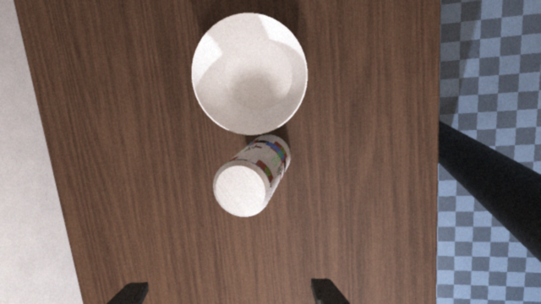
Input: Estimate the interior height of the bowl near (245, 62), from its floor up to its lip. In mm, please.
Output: 46 mm
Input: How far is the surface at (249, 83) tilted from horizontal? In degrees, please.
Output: 0 degrees
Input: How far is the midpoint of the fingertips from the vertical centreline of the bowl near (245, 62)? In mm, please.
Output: 98 mm
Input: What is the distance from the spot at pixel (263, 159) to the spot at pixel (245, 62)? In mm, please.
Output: 140 mm
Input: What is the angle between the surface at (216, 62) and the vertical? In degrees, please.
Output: 32 degrees
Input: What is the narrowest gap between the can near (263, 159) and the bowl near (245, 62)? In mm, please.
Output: 9 mm
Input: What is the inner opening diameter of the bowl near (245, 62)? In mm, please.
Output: 122 mm
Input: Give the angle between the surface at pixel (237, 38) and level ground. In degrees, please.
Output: 57 degrees
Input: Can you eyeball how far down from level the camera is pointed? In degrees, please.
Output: 73 degrees
